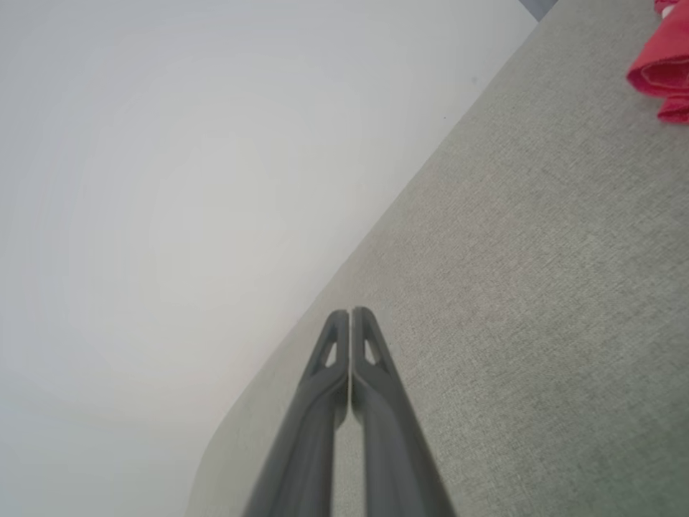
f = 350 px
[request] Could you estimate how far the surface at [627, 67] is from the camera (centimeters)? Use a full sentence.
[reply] The z-distance from the camera to the surface at [627, 67] is 20.6 centimeters.
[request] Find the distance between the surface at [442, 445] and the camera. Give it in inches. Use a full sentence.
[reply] From the viewpoint of this photo, the surface at [442, 445] is 7.9 inches away.
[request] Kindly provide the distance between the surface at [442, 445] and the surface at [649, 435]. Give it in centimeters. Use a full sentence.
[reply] The Euclidean distance from the surface at [442, 445] to the surface at [649, 435] measures 10.1 centimeters.
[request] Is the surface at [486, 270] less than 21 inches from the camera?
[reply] Yes
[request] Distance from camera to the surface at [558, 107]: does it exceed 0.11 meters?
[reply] Yes
